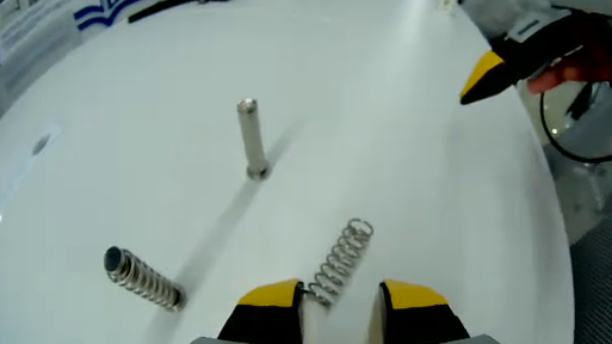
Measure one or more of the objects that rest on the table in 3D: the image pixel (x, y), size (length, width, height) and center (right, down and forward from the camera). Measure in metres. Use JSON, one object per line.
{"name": "silver metal pin", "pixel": [259, 167], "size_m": [0.014, 0.010, 0.057], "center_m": [-0.033, -0.016, 0.153]}

